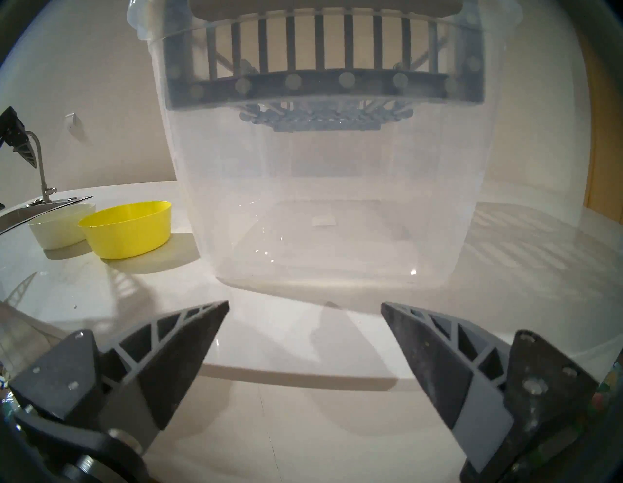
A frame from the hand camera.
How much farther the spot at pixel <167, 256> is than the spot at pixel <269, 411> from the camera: 15.6 cm.
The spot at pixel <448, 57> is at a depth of 12.3 cm.
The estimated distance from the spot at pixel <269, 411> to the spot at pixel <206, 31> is 21.9 cm.
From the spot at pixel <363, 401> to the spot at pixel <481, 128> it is 18.1 cm.
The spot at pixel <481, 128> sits 14.0 cm from the camera.
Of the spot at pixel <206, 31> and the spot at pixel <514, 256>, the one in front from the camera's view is the spot at pixel <206, 31>.
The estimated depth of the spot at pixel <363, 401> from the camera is 11.4 cm.
